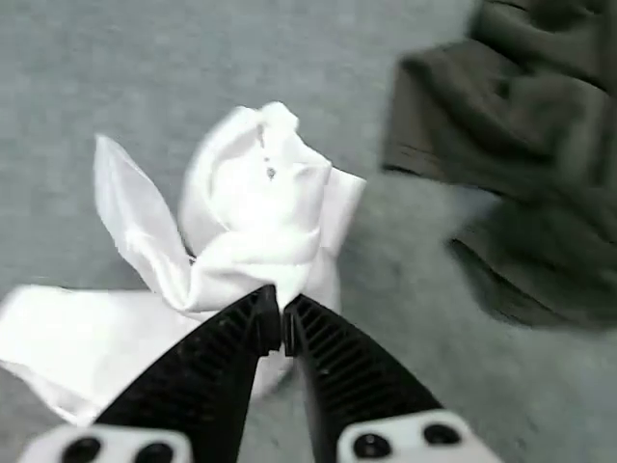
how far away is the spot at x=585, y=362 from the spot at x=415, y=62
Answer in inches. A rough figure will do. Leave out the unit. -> 9
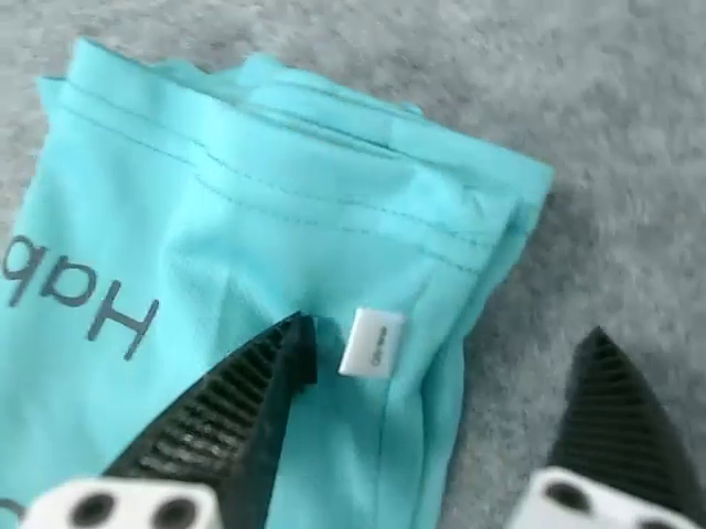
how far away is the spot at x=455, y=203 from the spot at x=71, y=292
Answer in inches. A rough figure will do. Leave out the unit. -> 5
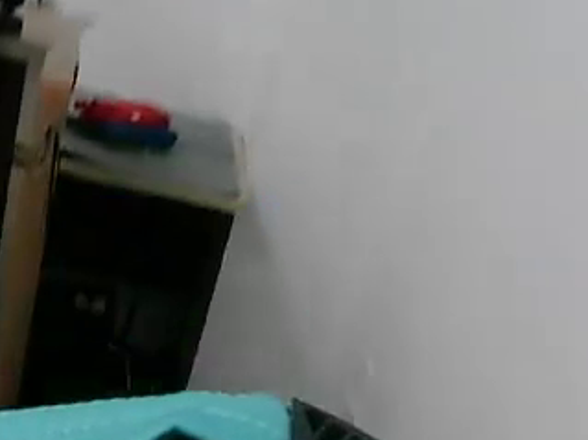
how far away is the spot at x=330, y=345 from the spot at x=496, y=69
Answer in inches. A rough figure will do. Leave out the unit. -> 23
